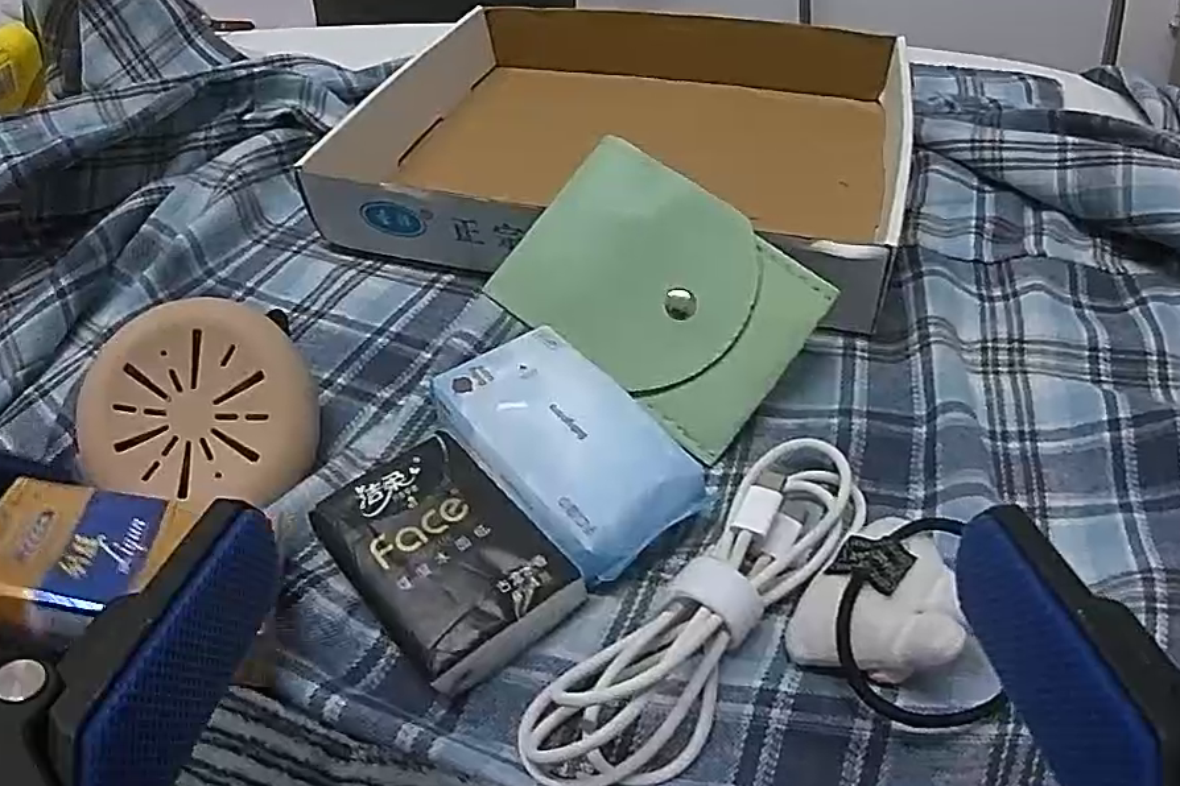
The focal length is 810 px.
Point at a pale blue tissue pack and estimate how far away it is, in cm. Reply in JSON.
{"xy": [551, 426], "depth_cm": 22.1}
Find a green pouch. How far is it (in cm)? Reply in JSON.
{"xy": [647, 271], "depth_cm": 26.1}
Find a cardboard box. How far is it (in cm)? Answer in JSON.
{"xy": [793, 121], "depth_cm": 39.8}
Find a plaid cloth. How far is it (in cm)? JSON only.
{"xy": [1123, 336], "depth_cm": 26.0}
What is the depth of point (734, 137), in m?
0.390
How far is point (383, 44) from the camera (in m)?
0.554
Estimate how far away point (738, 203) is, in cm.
34.7
